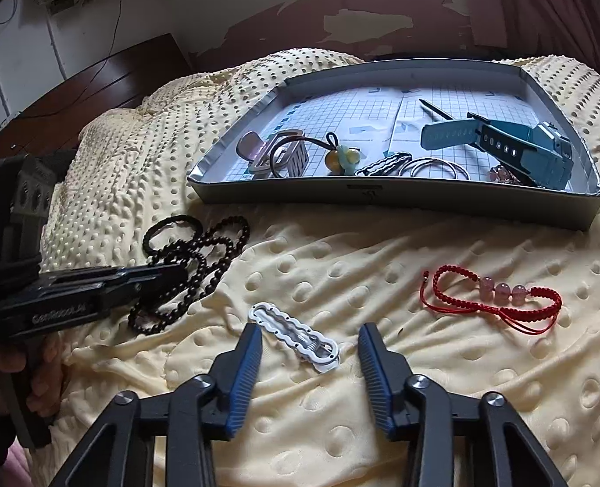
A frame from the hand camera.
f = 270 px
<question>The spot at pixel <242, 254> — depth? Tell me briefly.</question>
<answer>It's roughly 17.1 cm from the lens.</answer>
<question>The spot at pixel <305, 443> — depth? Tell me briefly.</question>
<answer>It's roughly 8.1 cm from the lens.</answer>
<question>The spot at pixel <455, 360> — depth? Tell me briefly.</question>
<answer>It's roughly 8.7 cm from the lens.</answer>
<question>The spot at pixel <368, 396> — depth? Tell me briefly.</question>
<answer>It's roughly 8.9 cm from the lens.</answer>
